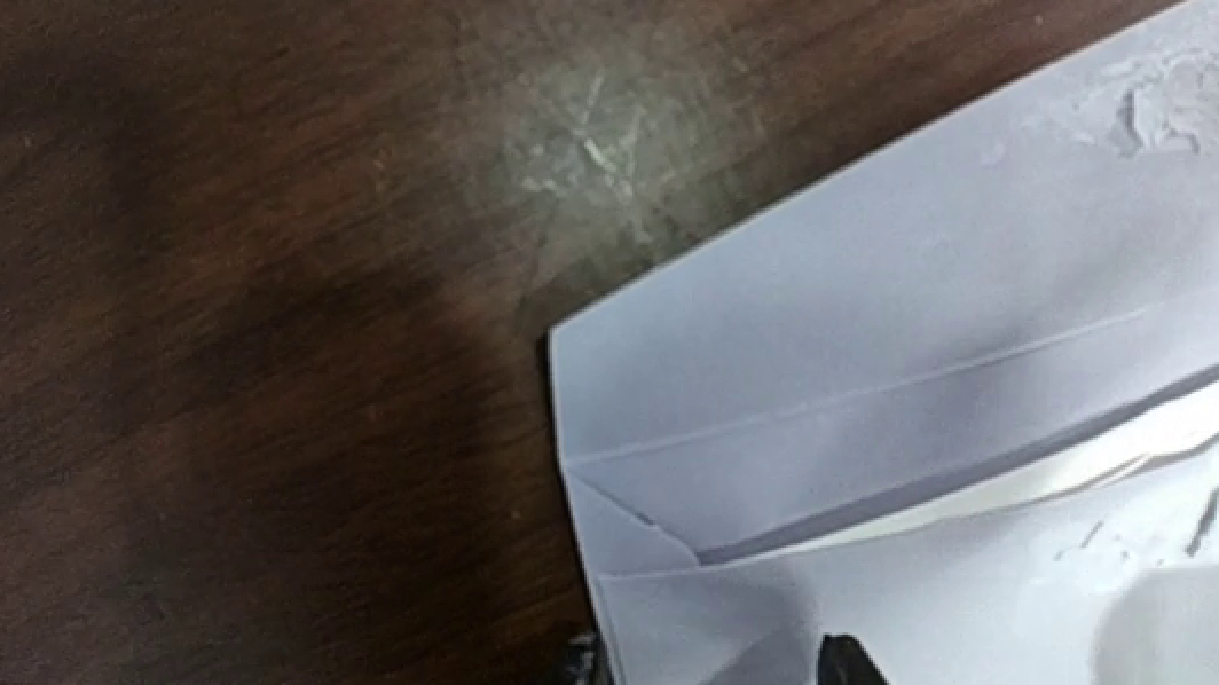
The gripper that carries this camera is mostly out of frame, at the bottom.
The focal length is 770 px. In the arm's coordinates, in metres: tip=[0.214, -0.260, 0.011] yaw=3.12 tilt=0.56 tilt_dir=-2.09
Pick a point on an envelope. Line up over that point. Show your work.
Envelope: pixel (1068, 344)
Going straight down, the gripper lands at: (704, 657)
Gap right in the image ~ 0.061 m
Gap up in the image ~ 0.042 m
Image right, in the arm's axes = (cos(yaw), sin(yaw)) = (cos(3.12), sin(3.12)) = (-1.000, 0.022)
Image up, in the arm's axes = (-sin(yaw), cos(yaw)) = (-0.022, -1.000)
Move = gap right * image right + gap up * image up = 0.061 * (-1.000, 0.022) + 0.042 * (-0.022, -1.000) = (-0.062, -0.041) m
New position = tip + move = (0.214, -0.260) + (-0.062, -0.041) = (0.152, -0.301) m
Distance to move = sqrt((-0.062)**2 + (-0.041)**2) = 0.074 m
Lined up before moving (within 0.02 m)? 0.074 >= 0.02, so no
